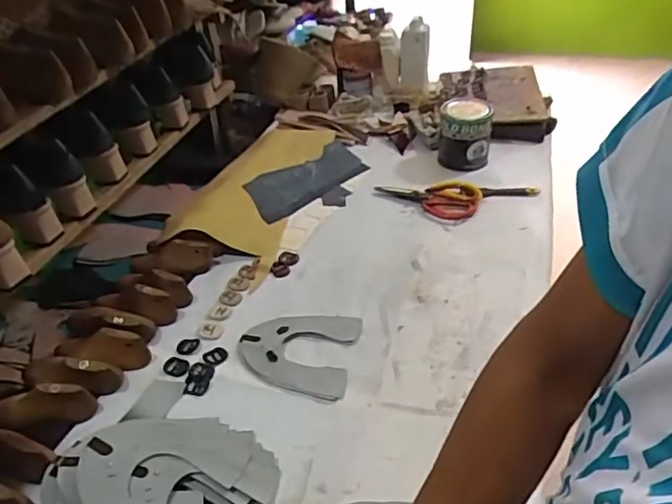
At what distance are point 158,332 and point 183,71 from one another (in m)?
0.64

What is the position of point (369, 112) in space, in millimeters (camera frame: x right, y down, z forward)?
(87, -360, 1454)

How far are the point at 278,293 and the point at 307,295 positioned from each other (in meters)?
0.05

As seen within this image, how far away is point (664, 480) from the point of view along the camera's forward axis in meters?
0.23

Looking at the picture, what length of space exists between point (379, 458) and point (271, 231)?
20.04 inches

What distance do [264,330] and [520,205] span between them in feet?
1.89

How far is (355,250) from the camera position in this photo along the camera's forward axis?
1.00 m

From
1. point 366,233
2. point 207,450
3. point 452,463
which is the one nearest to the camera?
point 452,463

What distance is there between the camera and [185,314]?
0.90 meters

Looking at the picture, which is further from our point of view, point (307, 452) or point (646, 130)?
point (307, 452)

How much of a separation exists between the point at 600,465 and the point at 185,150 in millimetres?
1328

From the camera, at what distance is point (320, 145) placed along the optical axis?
1.30 metres

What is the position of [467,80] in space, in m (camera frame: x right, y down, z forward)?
(0.365, -0.477, 1.562)

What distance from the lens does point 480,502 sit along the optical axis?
0.38 metres

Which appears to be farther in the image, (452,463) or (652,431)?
(452,463)

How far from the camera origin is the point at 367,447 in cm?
69.2

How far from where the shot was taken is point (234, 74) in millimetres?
1641

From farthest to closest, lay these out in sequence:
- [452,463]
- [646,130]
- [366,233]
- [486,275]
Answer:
[366,233], [486,275], [452,463], [646,130]

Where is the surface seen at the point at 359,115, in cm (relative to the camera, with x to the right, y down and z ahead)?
(6.0, -35.1, 144.6)

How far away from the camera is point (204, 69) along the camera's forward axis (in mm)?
1298

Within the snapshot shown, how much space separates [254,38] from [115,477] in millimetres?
1396

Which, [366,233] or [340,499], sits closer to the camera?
[340,499]

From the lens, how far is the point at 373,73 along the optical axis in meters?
1.52
